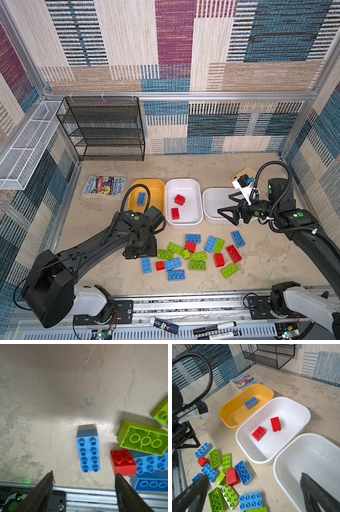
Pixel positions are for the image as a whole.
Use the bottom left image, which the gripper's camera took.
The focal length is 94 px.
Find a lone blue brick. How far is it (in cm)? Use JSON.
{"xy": [88, 451], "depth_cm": 14.2}
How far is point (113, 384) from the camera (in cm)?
12.1
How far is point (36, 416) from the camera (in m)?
0.14
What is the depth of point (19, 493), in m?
0.22
